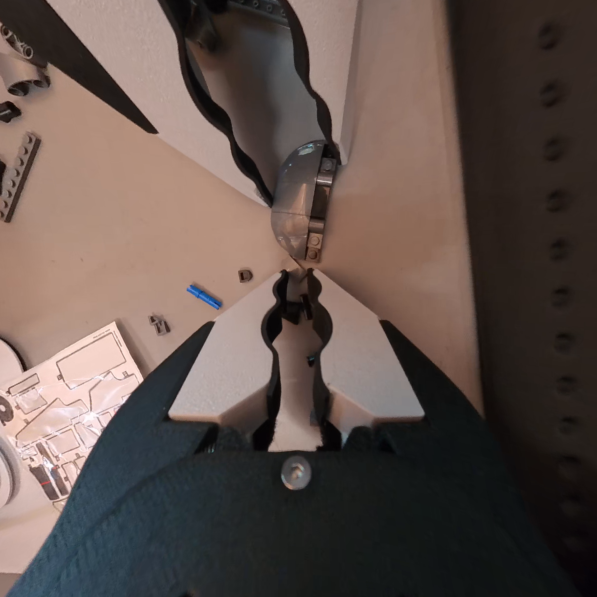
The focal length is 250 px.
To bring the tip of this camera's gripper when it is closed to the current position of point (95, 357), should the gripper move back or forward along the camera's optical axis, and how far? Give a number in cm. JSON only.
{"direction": "forward", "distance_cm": 3.0}

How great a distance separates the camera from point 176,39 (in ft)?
0.243

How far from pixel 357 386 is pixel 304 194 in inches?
4.20

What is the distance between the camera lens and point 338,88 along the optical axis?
0.309ft

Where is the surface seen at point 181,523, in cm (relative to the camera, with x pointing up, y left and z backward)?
(-3.8, 2.0, -4.3)

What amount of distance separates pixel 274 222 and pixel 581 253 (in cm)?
14.7

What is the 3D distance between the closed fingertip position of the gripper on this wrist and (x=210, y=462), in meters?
0.114

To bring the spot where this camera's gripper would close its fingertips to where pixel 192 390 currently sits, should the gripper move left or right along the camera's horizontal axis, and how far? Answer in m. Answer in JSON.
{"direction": "left", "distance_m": 0.029}

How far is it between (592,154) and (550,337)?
81 mm

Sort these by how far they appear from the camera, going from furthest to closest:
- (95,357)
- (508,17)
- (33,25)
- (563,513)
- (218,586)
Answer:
1. (95,357)
2. (563,513)
3. (508,17)
4. (33,25)
5. (218,586)

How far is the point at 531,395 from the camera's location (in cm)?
12.8

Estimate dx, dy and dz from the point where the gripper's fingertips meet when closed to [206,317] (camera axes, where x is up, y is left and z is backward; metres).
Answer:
(-0.028, 0.062, -0.017)

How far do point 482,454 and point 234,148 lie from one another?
0.130m

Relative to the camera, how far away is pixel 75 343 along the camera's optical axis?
18.4cm

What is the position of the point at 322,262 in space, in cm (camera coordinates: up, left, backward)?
(2.2, -1.4, -15.2)

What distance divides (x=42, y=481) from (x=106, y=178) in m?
0.252

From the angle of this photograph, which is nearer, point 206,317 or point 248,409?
point 248,409

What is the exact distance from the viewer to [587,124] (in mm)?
105

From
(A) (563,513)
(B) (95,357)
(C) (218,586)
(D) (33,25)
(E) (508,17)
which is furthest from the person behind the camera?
(B) (95,357)

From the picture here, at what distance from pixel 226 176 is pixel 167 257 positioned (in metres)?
0.078

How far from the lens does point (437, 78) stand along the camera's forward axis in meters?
0.128

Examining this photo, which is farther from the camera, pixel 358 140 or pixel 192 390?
pixel 358 140

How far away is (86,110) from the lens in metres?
0.157

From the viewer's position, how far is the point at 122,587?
37mm

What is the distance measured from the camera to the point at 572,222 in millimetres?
112

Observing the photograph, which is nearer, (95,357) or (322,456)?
(322,456)

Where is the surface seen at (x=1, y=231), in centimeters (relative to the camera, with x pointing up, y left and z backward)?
(4.8, 21.4, -18.1)
